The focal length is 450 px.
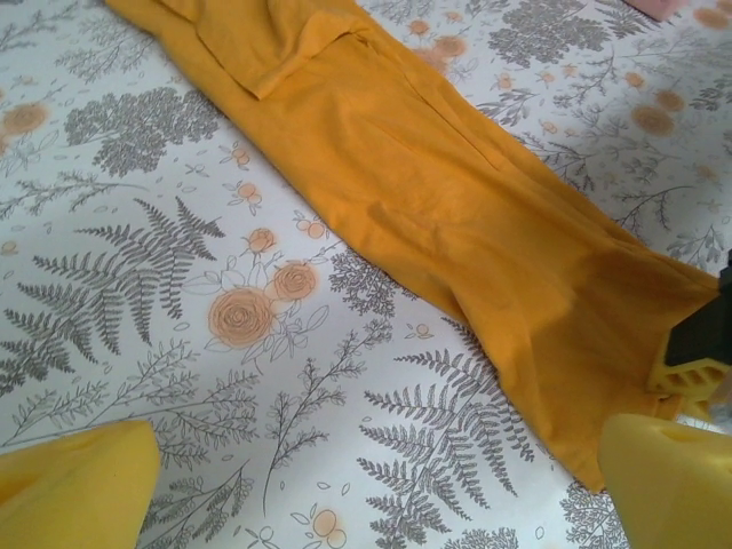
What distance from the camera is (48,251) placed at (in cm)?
28.9

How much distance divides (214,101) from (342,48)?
4.86 inches

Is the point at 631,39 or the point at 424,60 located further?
the point at 631,39

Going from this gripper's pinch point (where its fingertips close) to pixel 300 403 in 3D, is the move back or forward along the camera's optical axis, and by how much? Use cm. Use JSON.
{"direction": "forward", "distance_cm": 16.7}

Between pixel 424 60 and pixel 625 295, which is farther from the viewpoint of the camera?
pixel 424 60

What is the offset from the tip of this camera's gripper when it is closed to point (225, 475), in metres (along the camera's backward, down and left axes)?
(-0.146, 0.074, 0.080)

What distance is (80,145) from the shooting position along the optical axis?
0.331 m

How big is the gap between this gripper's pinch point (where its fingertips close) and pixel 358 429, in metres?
0.173

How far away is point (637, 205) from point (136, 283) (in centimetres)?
38.2

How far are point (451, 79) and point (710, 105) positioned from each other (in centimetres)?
26.0

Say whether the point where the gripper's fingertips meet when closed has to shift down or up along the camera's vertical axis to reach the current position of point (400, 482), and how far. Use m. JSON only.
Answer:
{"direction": "down", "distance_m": 0.081}

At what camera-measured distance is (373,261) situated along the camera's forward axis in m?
0.307

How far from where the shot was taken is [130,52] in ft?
1.256

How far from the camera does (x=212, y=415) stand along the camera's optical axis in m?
0.253

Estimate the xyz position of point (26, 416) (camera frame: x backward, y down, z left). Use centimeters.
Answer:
(-24.2, 7.8, 18.8)

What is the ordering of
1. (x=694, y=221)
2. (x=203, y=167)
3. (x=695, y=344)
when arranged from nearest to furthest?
(x=695, y=344) < (x=203, y=167) < (x=694, y=221)

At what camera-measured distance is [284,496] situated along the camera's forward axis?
0.778 ft

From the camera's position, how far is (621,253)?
0.312 metres

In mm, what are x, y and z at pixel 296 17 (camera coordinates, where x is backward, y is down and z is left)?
(-384, -224, 64)

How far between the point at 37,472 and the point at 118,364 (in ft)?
0.695

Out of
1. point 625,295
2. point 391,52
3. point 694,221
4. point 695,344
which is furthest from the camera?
point 391,52

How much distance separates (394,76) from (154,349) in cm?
29.2

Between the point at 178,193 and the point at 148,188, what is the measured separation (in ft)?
0.074

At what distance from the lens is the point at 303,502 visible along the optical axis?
0.237 m

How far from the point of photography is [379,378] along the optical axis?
273 millimetres

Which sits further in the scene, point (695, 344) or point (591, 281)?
point (591, 281)

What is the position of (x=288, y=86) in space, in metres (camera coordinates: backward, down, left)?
(-0.363, -0.155, 0.066)
